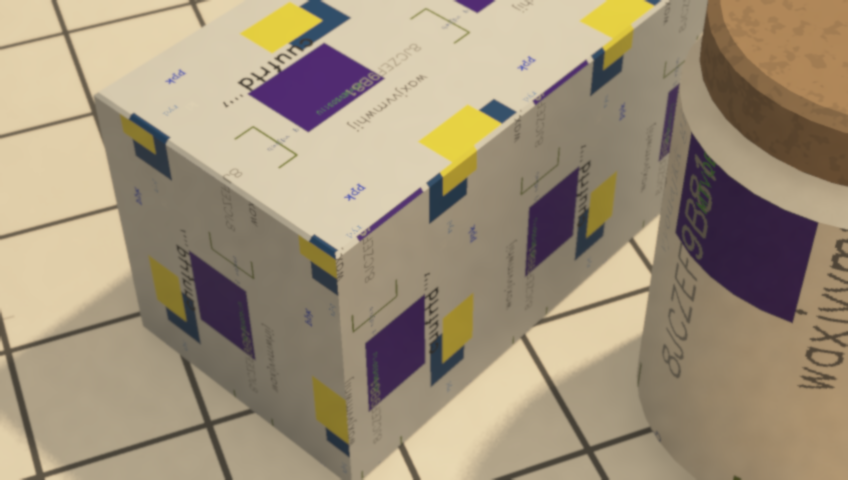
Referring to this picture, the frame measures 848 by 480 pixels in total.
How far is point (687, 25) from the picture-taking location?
0.338 metres

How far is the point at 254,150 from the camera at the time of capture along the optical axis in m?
0.291

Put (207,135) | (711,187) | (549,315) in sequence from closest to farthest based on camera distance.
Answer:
(711,187)
(207,135)
(549,315)

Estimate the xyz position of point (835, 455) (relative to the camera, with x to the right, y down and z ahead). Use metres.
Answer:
(0.081, 0.042, 0.295)

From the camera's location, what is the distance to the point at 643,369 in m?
0.326

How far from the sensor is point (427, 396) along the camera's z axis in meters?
0.330

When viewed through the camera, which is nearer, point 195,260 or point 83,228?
point 195,260

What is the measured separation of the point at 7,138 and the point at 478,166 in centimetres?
16.3

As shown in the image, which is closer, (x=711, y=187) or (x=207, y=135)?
(x=711, y=187)

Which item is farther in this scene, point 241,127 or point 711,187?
point 241,127

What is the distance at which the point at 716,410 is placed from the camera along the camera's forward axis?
0.983 ft

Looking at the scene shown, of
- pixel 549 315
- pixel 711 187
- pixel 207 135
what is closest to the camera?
pixel 711 187

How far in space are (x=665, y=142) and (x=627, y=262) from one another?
0.031 metres

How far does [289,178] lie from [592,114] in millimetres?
74

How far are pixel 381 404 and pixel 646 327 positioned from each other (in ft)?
0.193

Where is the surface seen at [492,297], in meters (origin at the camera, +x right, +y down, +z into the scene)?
(0.015, 0.013, 0.330)

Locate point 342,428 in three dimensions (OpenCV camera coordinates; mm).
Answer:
(-17, 39, 310)

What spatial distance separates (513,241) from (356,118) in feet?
0.159

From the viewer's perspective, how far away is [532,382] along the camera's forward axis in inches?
13.54

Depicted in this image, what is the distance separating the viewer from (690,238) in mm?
281

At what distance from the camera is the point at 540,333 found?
0.354 meters

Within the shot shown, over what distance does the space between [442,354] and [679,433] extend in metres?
0.053

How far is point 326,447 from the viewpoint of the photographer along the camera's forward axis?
0.321 m
